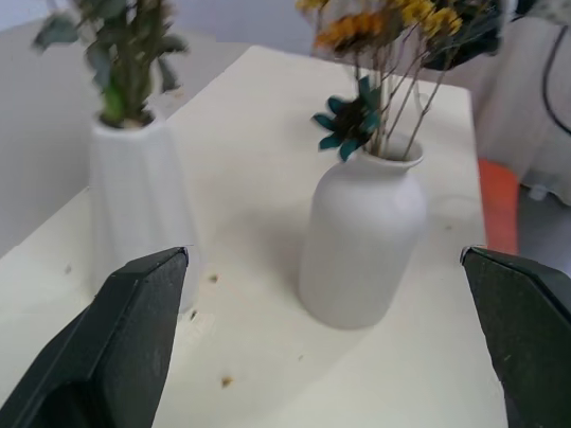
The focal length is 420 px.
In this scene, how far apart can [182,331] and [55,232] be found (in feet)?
0.502

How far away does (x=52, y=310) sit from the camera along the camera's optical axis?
0.974ft

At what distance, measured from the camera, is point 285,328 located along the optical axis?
30.7 cm

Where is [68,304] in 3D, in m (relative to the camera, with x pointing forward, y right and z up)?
(0.302, -0.159, -0.067)

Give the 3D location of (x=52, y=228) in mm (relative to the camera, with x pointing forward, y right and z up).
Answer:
(360, -202, -13)

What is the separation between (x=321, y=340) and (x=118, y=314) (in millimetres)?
252

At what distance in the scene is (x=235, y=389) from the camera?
26.4 centimetres

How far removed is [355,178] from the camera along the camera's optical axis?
0.257 meters

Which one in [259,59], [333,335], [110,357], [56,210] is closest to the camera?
[110,357]

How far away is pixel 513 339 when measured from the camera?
8.0 centimetres

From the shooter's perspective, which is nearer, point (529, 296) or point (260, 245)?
point (529, 296)

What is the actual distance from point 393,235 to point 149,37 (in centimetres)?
18.1

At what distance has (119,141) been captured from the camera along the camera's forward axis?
0.224m

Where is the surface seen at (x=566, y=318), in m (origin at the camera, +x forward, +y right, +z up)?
(0.067, 0.045, -0.017)

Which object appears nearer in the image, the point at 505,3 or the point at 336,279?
the point at 336,279

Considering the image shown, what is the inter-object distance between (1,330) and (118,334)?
0.282 metres

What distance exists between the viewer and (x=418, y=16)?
208 millimetres

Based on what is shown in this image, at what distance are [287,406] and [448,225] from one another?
0.258 meters

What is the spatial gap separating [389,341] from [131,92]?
240mm

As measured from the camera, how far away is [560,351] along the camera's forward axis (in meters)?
0.067

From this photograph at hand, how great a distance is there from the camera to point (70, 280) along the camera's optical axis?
12.54 inches

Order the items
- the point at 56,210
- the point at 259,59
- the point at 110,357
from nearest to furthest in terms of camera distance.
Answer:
the point at 110,357 < the point at 56,210 < the point at 259,59

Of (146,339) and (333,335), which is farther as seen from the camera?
(333,335)
